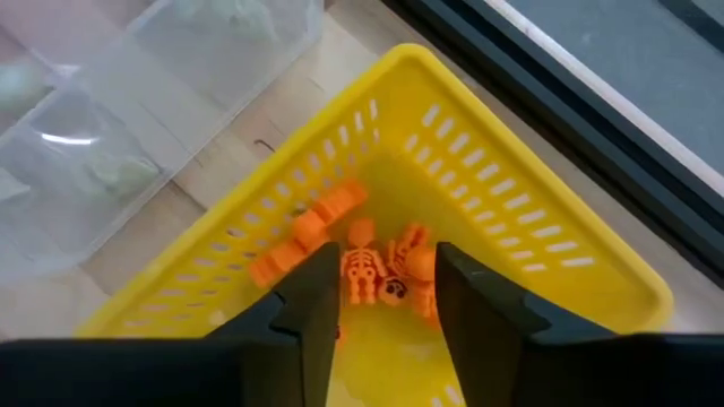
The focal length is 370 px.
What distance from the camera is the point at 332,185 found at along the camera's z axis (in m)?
0.151

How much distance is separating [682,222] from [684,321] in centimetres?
4.6

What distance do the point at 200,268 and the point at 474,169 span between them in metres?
0.101

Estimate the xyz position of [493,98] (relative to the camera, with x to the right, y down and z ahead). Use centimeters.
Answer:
(6.3, -4.9, 17.2)

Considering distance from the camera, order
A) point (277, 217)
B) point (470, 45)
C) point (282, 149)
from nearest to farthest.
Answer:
point (282, 149) → point (277, 217) → point (470, 45)

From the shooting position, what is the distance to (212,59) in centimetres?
17.2

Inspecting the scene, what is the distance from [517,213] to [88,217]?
7.07 inches

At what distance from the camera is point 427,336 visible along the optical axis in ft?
0.508

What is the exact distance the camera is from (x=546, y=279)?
0.473 ft

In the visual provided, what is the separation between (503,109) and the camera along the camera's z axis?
0.563 feet

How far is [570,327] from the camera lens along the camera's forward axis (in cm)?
6.2

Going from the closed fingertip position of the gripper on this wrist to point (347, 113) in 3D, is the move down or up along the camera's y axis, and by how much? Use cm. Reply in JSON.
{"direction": "up", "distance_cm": 4.6}

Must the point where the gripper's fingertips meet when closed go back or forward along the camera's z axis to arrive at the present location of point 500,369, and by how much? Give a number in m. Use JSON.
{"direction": "back", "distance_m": 0.041}

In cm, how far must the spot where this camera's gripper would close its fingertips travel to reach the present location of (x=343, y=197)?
4.6

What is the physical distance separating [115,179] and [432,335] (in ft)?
0.476

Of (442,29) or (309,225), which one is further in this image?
(442,29)

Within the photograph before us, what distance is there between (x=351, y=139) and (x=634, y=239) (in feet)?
0.447

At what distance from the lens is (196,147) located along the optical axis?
0.548ft

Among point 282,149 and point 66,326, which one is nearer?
point 282,149

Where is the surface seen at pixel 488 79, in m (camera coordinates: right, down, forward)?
(0.059, -0.056, 0.169)

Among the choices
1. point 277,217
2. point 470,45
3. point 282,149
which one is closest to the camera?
point 282,149

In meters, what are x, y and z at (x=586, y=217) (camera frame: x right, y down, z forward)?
(0.068, 0.005, 0.109)

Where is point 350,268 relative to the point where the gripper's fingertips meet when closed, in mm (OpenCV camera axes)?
(-14, 8, 39)

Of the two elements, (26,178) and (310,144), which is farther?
(26,178)

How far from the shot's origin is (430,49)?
17.5cm

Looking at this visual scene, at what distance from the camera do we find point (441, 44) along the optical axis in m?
0.173
